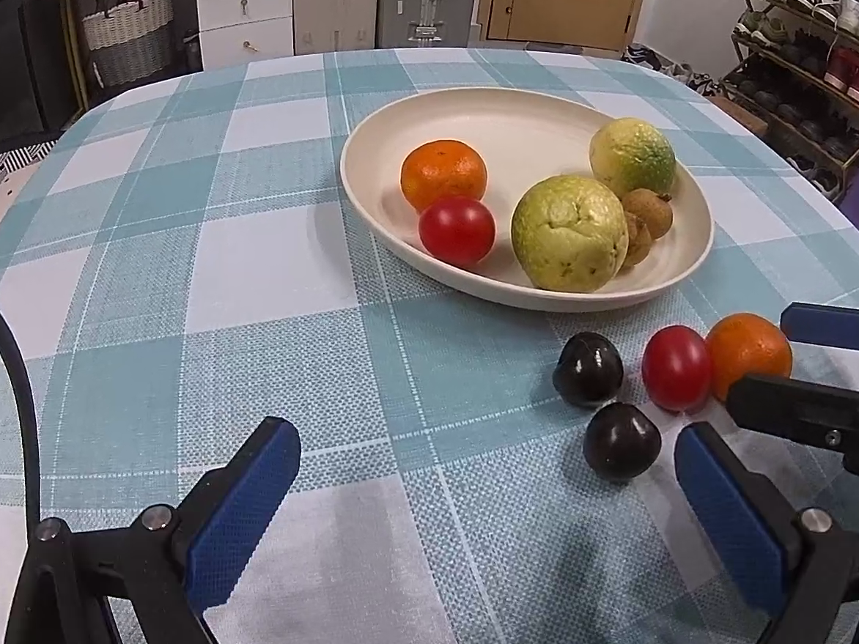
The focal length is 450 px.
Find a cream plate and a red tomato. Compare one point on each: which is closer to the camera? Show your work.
Cream plate: pixel (529, 138), depth ≈ 31.6 cm
Red tomato: pixel (456, 230), depth ≈ 20.5 cm
Compare the depths: 20.5 < 31.6
Answer: red tomato
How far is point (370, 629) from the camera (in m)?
0.112
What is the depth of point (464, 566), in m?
0.132
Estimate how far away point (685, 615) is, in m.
0.121
